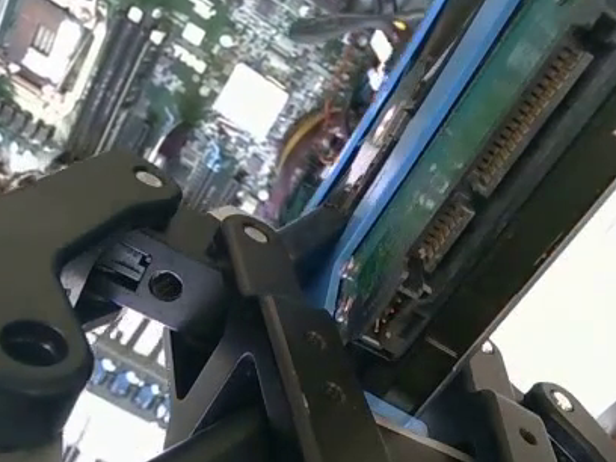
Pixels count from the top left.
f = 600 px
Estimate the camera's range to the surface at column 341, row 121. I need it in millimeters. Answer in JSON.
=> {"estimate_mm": 417}
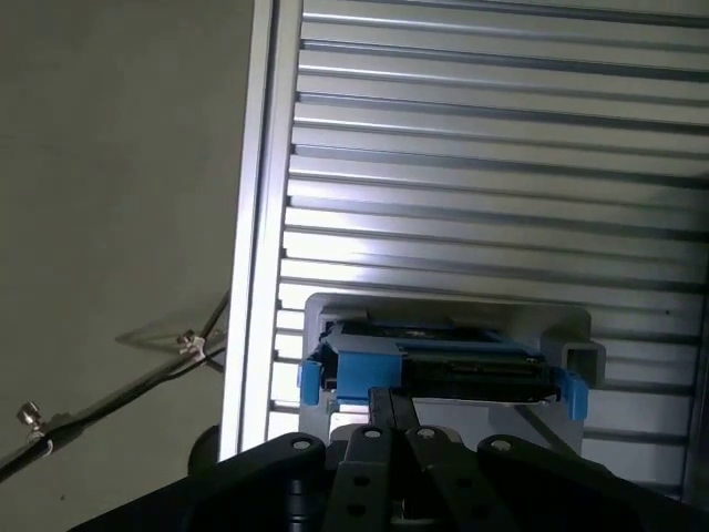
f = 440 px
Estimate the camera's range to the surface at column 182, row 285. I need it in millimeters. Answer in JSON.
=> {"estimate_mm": 1169}
